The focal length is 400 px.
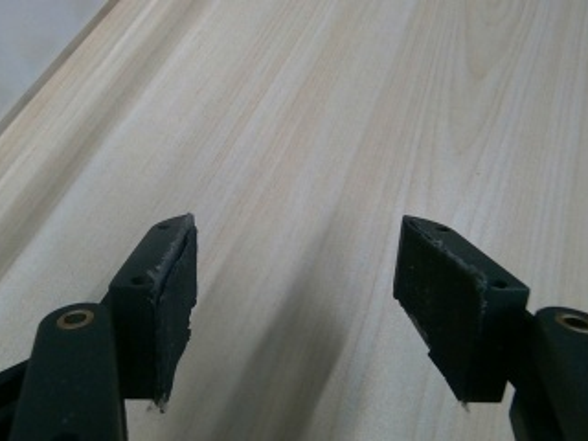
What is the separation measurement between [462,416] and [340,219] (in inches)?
2.83

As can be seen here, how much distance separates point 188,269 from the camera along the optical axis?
84 millimetres

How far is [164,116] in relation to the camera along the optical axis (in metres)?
0.14

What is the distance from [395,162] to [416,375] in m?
0.08

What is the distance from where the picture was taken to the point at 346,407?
12.0 cm

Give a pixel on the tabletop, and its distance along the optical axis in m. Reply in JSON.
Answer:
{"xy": [315, 138], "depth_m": 0.153}

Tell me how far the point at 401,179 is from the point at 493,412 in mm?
82

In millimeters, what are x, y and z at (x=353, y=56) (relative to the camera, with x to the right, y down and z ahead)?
(25, -71, 174)

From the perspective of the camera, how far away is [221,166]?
0.461 feet

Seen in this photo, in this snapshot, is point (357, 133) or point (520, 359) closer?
point (520, 359)

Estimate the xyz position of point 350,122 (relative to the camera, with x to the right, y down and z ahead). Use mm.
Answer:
(22, -39, 160)

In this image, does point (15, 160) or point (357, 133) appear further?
point (357, 133)

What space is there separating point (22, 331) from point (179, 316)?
0.208ft

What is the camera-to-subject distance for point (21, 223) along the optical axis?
118 mm

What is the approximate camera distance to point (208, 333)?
0.12m

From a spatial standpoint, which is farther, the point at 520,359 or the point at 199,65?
the point at 199,65

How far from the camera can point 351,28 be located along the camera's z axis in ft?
0.59

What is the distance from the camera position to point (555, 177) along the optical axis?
0.17 m
